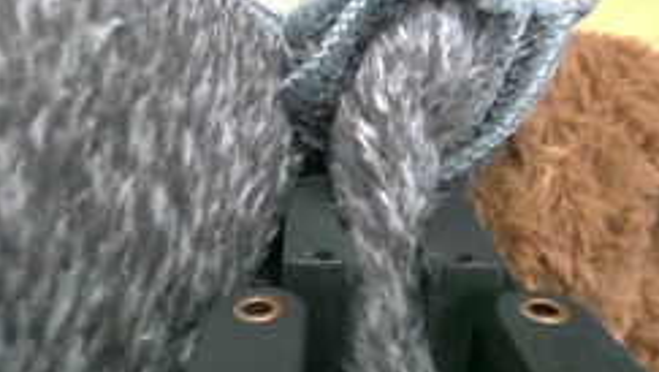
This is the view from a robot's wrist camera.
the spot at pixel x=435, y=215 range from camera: 98 mm
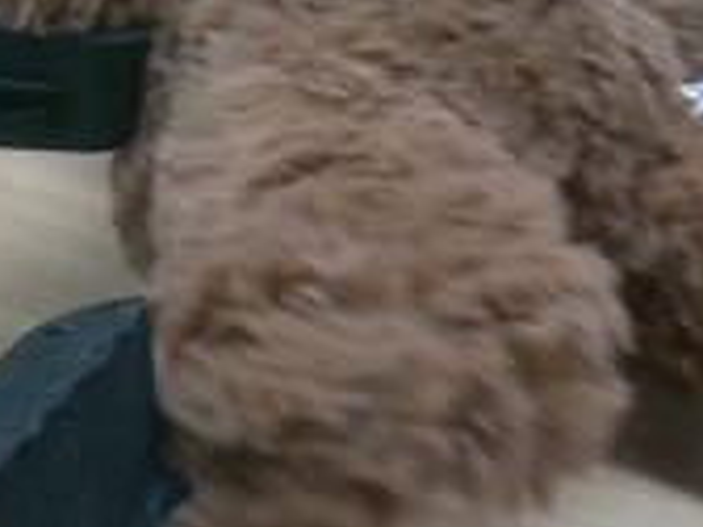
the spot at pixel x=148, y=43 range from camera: 170 mm
